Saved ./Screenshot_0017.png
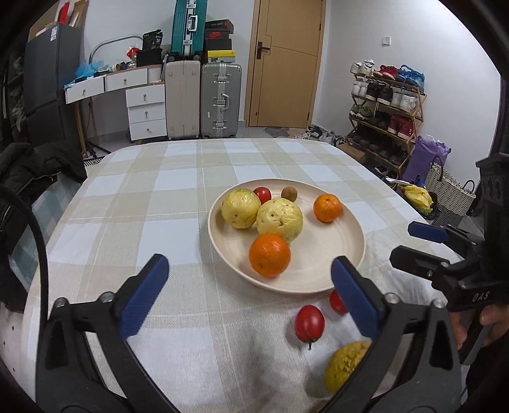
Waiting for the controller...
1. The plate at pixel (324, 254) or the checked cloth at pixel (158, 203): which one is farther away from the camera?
the checked cloth
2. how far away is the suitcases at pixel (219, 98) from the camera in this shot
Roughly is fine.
73 inches
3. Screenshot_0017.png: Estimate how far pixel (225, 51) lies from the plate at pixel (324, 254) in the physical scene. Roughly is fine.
86 inches
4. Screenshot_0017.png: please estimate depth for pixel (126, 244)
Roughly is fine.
9 inches
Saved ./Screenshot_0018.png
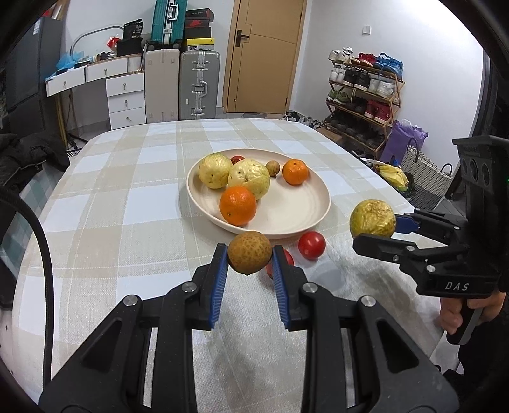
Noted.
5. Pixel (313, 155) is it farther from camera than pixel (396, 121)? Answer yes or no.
no
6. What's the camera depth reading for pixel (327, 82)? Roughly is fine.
85 inches
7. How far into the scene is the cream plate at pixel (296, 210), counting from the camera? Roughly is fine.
12 inches
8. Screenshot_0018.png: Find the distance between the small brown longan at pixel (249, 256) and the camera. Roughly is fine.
4 inches
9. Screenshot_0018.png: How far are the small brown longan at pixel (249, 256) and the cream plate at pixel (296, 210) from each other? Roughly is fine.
8 inches
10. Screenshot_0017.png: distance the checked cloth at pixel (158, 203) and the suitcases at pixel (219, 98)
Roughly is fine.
74 inches
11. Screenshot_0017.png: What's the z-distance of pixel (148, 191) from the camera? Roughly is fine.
14 inches
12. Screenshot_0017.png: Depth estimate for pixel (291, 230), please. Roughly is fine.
9 inches
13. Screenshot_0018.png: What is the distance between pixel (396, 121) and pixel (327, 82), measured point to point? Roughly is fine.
52 inches
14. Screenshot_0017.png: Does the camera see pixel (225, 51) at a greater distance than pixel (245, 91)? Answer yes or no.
no
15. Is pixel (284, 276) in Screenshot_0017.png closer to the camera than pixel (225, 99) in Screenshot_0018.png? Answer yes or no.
yes
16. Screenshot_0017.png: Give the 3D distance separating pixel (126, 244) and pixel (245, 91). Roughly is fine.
106 inches
